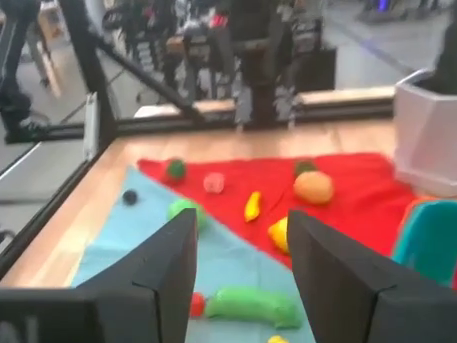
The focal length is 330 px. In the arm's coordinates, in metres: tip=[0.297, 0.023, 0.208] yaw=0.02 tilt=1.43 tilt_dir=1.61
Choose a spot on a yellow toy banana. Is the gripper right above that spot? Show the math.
Yellow toy banana: at (253, 205)
Where the gripper would land: below the image
Error right in the image ≈ 0.024 m
Error up in the image ≈ 0.302 m
Image right, in the arm's axes = (cos(yaw), sin(yaw)) = (cos(0.02), sin(0.02)) = (1.000, 0.020)
Image up, in the arm's axes = (-sin(yaw), cos(yaw)) = (-0.020, 1.000)
Move = error right · image right + error up · image up = 0.024 · (1.000, 0.020) + 0.302 · (-0.020, 1.000) = (0.018, 0.302) m
New position = tip + move = (0.297, 0.023) + (0.018, 0.302) = (0.315, 0.325) m
Distance to move = √(0.018² + 0.302²) = 0.303 m
Lined up (within 0.02 m)? 0.303 ≥ 0.02, so no
